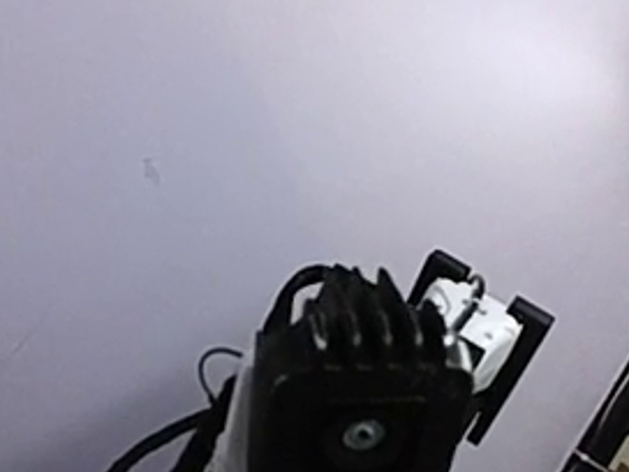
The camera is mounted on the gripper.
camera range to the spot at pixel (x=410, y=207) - 0.736 meters
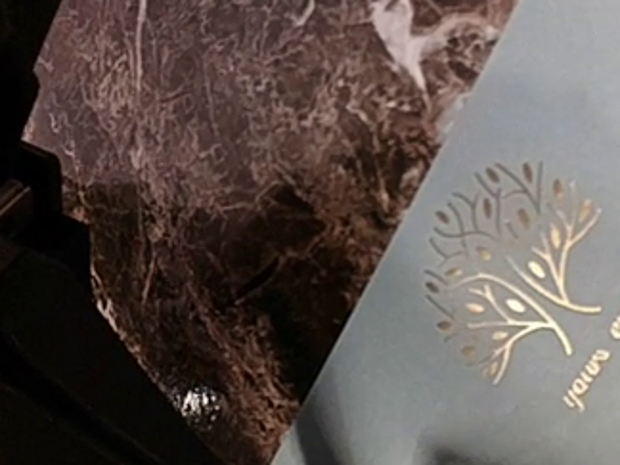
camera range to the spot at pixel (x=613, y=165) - 0.077 meters
